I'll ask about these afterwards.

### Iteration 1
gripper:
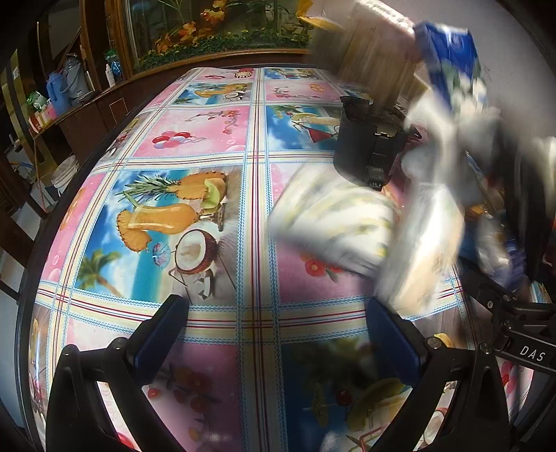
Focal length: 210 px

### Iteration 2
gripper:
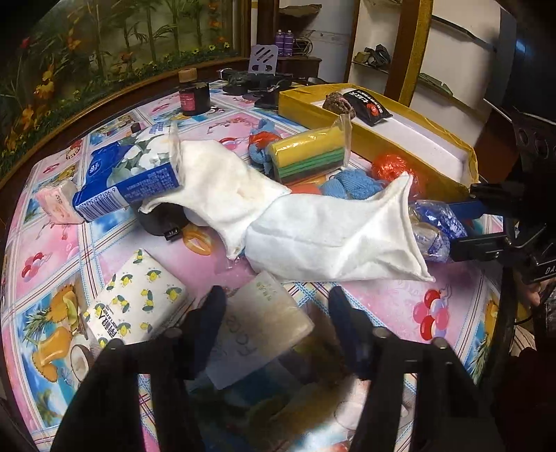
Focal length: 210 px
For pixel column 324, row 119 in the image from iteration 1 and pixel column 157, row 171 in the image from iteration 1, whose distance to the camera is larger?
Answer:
pixel column 324, row 119 in the image from iteration 1
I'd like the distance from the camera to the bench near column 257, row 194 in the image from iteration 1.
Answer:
16.2 cm
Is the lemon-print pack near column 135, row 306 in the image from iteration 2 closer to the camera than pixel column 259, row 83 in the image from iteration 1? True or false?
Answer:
true
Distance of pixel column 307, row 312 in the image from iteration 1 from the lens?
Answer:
11.2 cm
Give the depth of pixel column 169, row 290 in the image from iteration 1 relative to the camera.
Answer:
11.6 cm
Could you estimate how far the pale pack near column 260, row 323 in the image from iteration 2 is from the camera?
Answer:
11.2 cm
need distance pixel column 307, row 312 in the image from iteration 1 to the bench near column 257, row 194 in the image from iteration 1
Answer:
9.5 cm
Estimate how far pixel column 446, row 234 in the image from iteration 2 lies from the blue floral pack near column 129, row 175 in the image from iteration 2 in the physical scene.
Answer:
19.4 cm
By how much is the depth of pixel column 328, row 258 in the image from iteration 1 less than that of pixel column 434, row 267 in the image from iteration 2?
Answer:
2.7 cm
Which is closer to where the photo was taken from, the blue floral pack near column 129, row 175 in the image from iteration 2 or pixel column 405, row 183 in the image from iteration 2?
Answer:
the blue floral pack near column 129, row 175 in the image from iteration 2
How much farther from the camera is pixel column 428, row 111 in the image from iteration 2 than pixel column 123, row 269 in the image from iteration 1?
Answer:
79.8 cm
